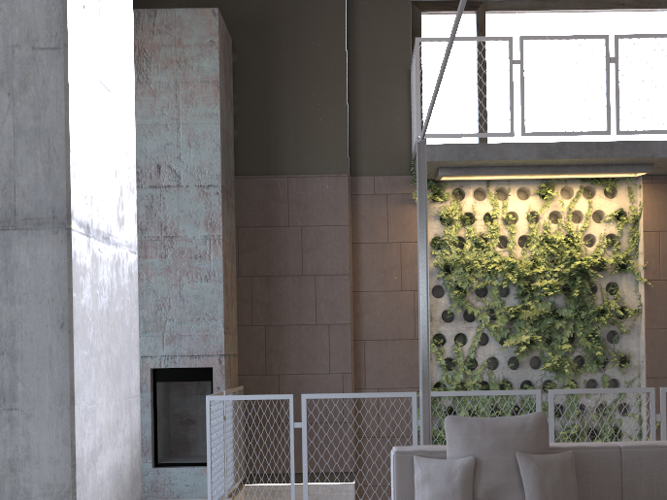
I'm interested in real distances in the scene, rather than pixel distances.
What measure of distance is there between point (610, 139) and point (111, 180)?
7.86 meters

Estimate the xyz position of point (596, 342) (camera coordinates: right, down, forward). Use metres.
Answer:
(2.74, 0.95, 8.70)

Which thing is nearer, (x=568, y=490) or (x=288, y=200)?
(x=568, y=490)

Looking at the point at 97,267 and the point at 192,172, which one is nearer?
the point at 97,267

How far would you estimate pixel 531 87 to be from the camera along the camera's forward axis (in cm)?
914

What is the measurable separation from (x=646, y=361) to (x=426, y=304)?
159 inches

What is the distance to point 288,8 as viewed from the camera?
905 centimetres

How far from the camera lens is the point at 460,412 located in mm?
8709

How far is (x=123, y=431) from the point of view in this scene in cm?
204

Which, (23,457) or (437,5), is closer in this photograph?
(23,457)

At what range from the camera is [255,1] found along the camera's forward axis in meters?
9.07

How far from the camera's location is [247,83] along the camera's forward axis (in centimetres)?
898

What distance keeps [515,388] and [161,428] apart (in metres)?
3.59

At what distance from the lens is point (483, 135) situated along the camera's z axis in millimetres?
8054

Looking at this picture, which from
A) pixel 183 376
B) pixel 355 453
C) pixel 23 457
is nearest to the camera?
pixel 23 457

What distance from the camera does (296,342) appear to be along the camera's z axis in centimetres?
864

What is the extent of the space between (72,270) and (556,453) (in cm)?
328

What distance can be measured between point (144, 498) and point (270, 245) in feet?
9.12

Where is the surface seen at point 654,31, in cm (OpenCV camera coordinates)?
(339, -229, 916)

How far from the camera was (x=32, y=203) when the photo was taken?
1755 mm

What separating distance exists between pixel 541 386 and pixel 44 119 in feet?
25.2

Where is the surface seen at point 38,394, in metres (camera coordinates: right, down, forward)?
(-0.59, 0.29, 1.71)

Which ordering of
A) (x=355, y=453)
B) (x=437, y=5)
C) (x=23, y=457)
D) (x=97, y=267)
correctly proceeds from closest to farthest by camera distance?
1. (x=23, y=457)
2. (x=97, y=267)
3. (x=355, y=453)
4. (x=437, y=5)
